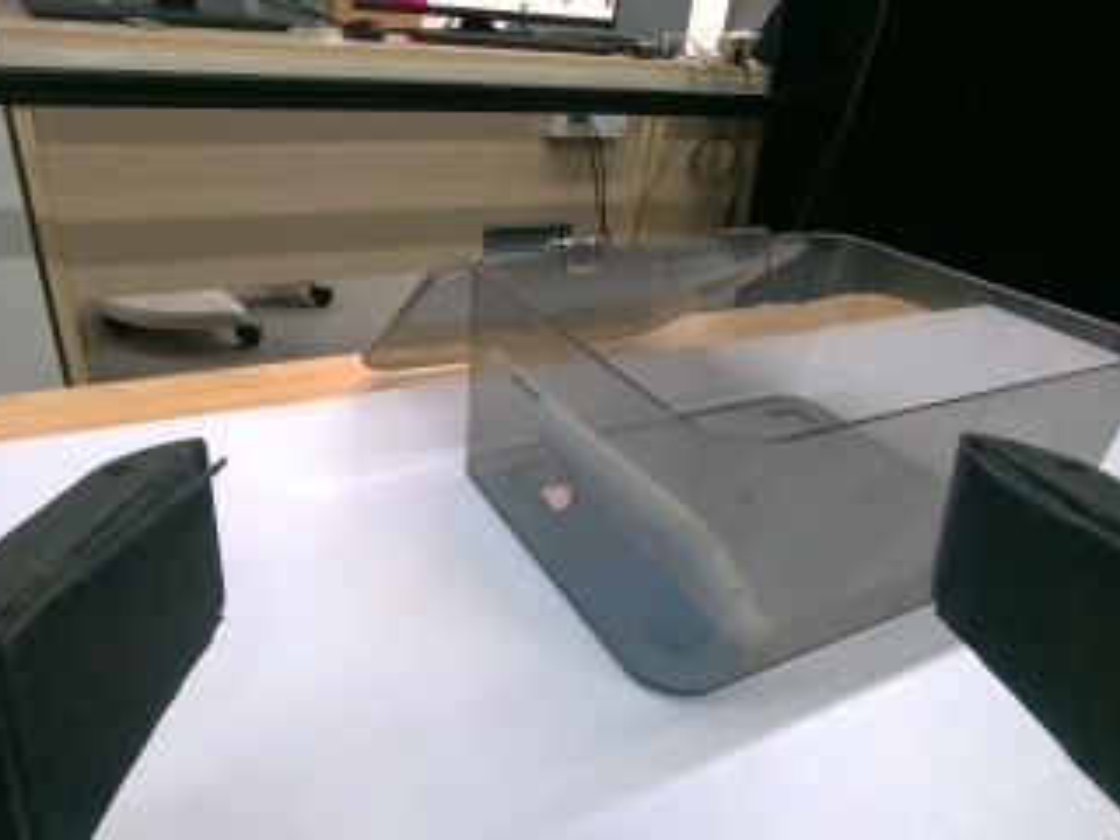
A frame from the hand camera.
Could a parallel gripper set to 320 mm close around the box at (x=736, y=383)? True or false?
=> true
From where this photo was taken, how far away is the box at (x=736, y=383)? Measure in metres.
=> 0.446 m
